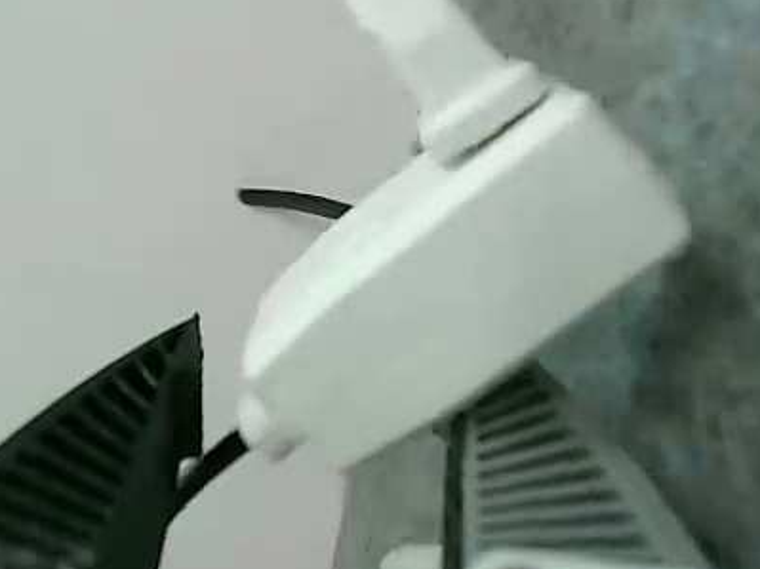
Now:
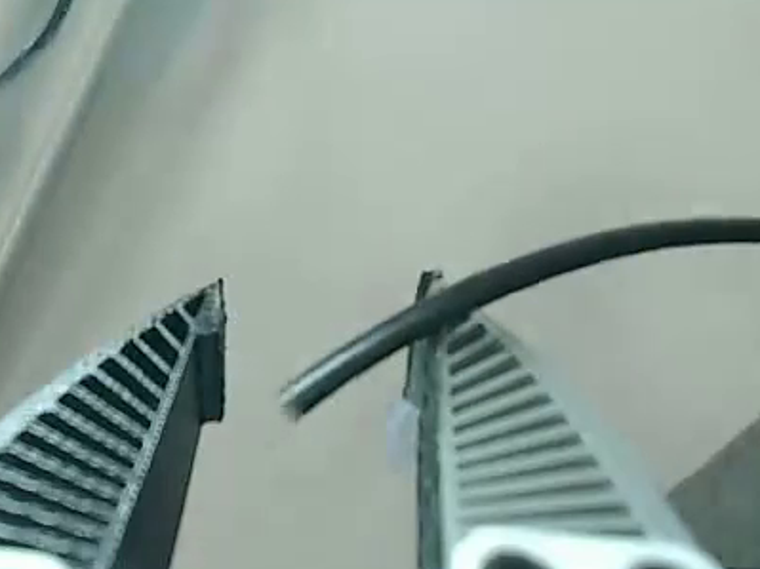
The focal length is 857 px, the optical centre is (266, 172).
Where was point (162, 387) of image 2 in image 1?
on the gripper
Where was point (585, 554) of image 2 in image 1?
on the gripper
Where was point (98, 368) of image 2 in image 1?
on the gripper
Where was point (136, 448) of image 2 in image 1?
on the gripper
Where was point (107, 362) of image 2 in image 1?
on the gripper
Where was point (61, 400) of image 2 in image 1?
on the gripper
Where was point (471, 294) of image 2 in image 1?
on the gripper
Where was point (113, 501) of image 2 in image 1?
on the gripper
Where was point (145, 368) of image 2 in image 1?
on the gripper
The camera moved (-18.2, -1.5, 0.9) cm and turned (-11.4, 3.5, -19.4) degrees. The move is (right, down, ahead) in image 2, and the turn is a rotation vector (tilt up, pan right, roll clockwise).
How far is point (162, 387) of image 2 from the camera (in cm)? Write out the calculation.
In image 1: it moves with the camera, so can't triangulate
Depth by eye ≈ 10.5 cm
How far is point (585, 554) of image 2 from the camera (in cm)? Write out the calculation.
In image 1: it moves with the camera, so can't triangulate
Depth by eye ≈ 7.3 cm
